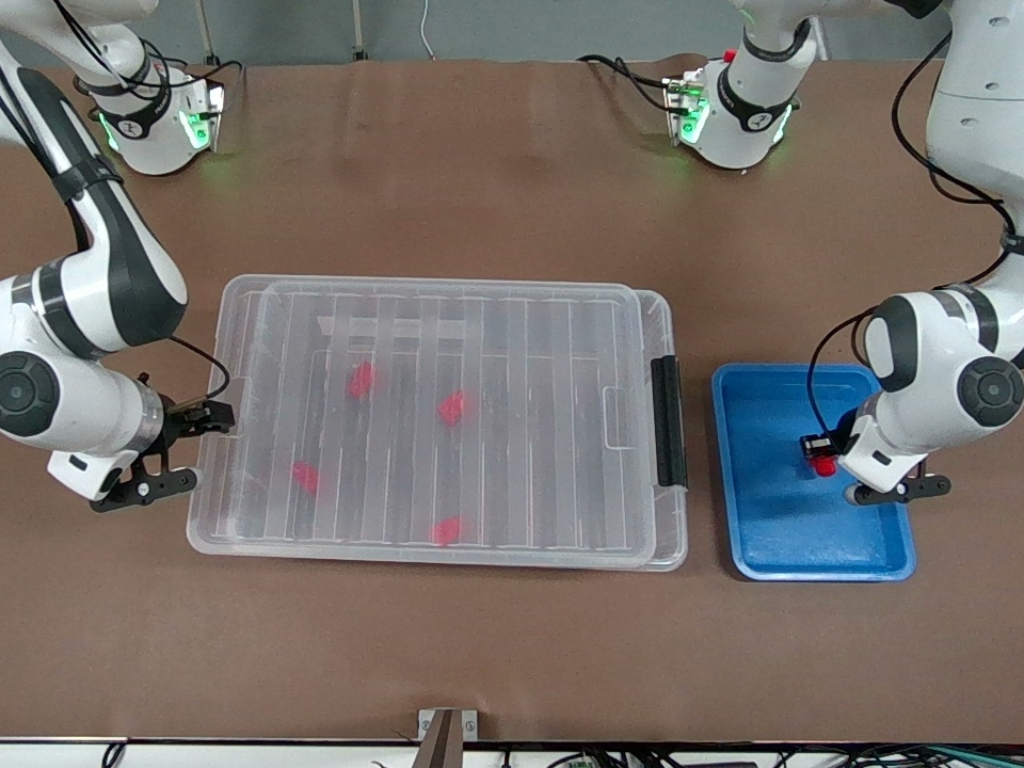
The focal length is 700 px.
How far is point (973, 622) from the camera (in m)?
1.00
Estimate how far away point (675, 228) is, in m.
1.24
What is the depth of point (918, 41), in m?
2.46
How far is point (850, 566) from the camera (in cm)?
102.9
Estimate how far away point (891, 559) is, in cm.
103.0
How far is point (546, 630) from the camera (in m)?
1.01
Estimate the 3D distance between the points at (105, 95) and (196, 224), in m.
0.25
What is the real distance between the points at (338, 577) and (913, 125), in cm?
132.4
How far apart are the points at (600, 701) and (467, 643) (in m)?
0.20
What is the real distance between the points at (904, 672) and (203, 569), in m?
1.01
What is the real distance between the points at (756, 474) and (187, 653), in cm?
89.0
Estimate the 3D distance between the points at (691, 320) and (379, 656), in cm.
73.4
